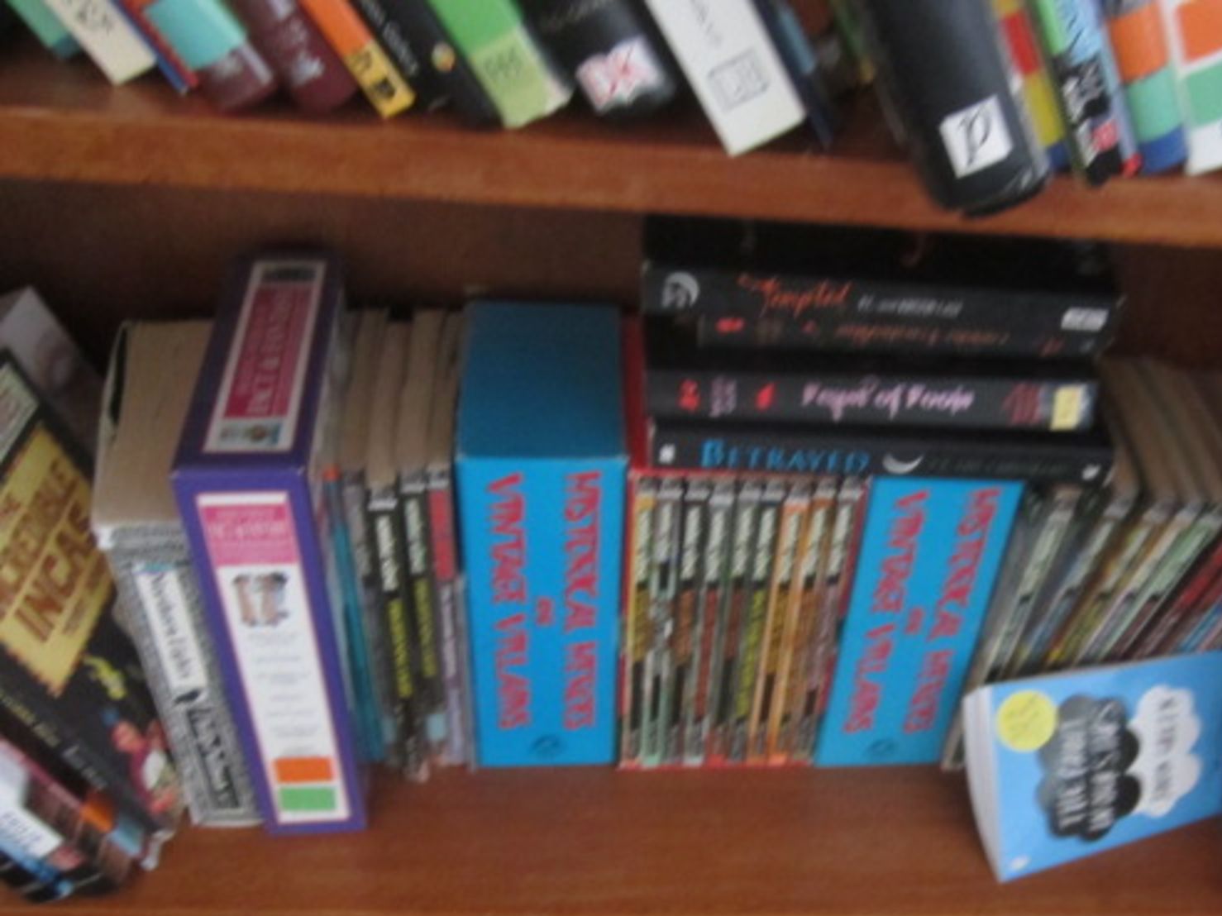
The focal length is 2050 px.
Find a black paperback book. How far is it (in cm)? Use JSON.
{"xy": [878, 288], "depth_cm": 81.6}
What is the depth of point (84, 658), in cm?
87.3
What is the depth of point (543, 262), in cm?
93.4
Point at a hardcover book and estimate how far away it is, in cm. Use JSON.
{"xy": [272, 536], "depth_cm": 82.0}
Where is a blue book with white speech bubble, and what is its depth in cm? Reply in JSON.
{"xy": [1100, 757], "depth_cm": 98.4}
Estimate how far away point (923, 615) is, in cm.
94.1
